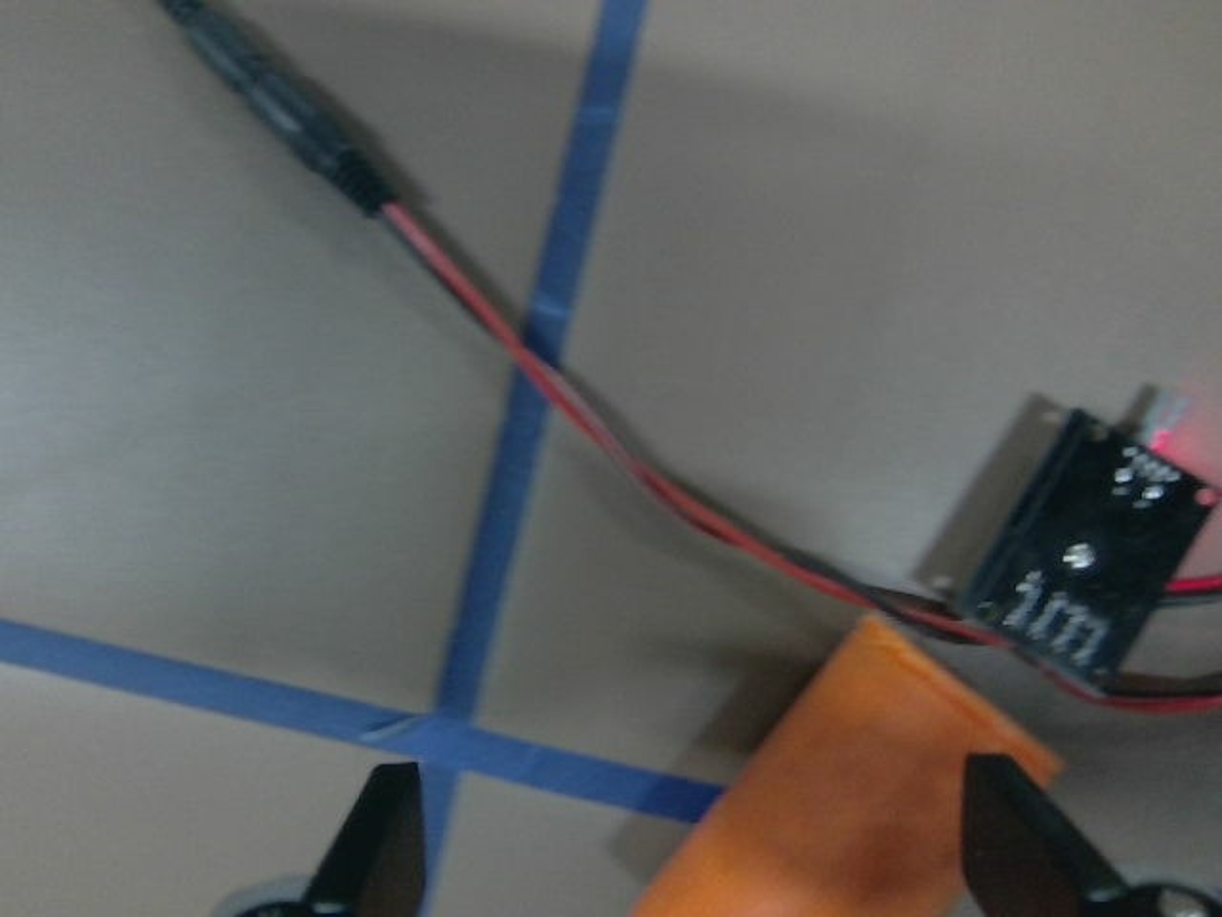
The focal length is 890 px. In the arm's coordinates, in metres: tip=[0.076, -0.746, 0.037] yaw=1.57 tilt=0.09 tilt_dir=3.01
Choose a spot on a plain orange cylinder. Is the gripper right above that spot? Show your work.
Plain orange cylinder: pixel (837, 822)
Going straight down, the gripper lands at: (669, 704)
Gap right in the image ~ 0.028 m
Gap up in the image ~ -0.009 m
Image right, in the arm's axes = (cos(yaw), sin(yaw)) = (cos(1.57), sin(1.57)) = (0.001, 1.000)
Image up, in the arm's axes = (-sin(yaw), cos(yaw)) = (-1.000, 0.001)
Move = gap right * image right + gap up * image up = 0.028 * (0.001, 1.000) + (-0.009) * (-1.000, 0.001) = (0.009, 0.028) m
New position = tip + move = (0.076, -0.746) + (0.009, 0.028) = (0.085, -0.718) m
Length of the move = sqrt(0.009**2 + 0.028**2) = 0.029 m
Lined up (within 0.02 m)? 0.029 >= 0.02, so no
